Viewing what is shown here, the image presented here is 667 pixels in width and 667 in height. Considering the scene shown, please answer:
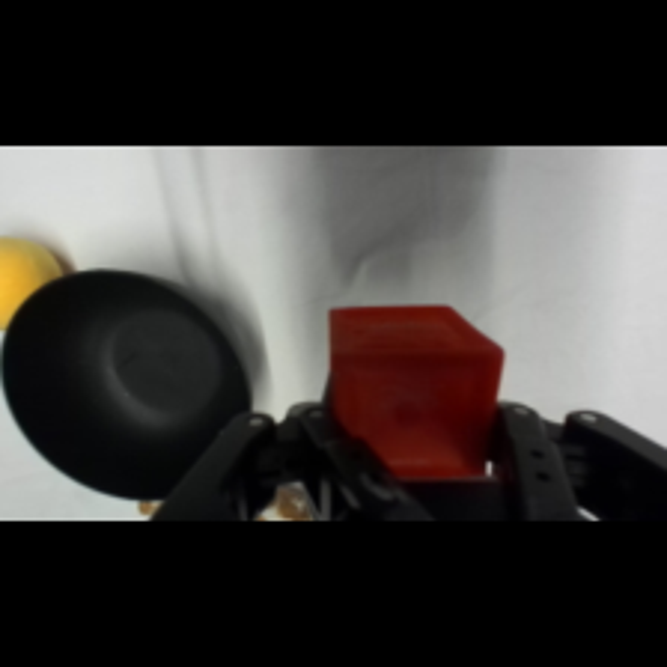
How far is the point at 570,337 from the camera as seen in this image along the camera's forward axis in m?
0.284

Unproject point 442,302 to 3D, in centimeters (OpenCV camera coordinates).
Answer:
(8.4, -2.8, 28.1)

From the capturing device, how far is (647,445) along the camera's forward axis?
0.332ft

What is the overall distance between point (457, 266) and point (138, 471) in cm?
29.7

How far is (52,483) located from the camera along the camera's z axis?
1.131 feet

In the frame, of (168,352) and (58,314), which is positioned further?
(168,352)

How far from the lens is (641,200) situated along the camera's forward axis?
254 millimetres

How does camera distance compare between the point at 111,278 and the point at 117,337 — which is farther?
the point at 117,337

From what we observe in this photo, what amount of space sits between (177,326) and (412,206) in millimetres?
206

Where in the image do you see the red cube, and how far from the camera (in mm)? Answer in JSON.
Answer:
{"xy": [409, 391], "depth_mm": 118}

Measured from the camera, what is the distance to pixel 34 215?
10.80 inches

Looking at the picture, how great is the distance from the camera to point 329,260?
0.902 ft

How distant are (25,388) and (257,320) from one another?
0.556 ft

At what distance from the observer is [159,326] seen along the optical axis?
0.293 meters

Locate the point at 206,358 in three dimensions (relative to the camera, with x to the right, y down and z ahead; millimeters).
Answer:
(-107, 17, 301)

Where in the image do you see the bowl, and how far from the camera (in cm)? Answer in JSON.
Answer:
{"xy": [126, 379], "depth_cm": 30.6}

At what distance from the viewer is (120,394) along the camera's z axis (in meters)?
0.308

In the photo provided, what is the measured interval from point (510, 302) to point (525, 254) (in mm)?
37

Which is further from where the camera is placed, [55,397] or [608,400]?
[608,400]
